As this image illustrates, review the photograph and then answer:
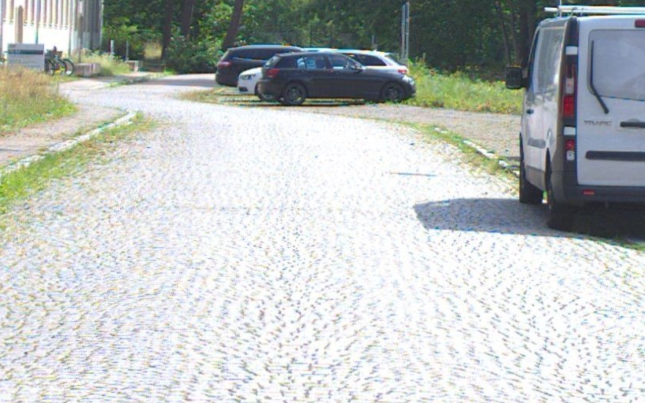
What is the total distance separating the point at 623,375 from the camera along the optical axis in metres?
13.0

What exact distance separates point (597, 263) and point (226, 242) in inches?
111

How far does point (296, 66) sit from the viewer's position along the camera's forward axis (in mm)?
72421

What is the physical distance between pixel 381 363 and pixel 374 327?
137 cm

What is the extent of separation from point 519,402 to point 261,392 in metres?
1.14

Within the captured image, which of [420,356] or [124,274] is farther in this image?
[124,274]

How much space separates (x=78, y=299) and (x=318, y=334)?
2.27 m

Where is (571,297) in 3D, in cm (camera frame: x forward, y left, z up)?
(1675, -154, -59)

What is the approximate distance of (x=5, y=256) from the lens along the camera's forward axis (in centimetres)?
1885

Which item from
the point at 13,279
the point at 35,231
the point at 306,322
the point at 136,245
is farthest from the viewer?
the point at 35,231

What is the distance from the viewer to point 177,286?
54.1 feet

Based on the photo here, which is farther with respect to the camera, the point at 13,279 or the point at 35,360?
the point at 13,279

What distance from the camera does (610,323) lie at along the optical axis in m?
15.4

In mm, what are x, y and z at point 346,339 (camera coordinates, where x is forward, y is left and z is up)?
(13949, -122, -708)

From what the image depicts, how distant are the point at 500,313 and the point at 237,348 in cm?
264

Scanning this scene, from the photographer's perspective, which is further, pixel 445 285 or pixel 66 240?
pixel 66 240

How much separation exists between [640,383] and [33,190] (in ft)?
47.9

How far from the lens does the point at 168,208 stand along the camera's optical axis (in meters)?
24.2

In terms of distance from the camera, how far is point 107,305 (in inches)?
608

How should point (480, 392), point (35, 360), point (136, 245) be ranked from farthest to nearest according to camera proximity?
point (136, 245) > point (35, 360) > point (480, 392)

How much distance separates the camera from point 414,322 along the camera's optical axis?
14920 millimetres

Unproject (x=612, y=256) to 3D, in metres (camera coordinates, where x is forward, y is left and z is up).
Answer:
(20.60, -2.21, -0.41)

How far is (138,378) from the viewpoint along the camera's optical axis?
479 inches
